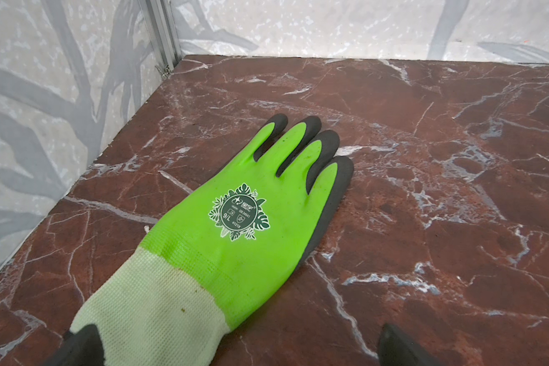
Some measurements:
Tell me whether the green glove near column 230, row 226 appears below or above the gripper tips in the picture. above
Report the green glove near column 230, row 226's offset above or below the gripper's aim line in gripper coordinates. 3 cm down
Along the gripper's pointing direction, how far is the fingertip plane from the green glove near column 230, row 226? about 11 cm
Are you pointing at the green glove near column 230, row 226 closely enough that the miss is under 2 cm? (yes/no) no
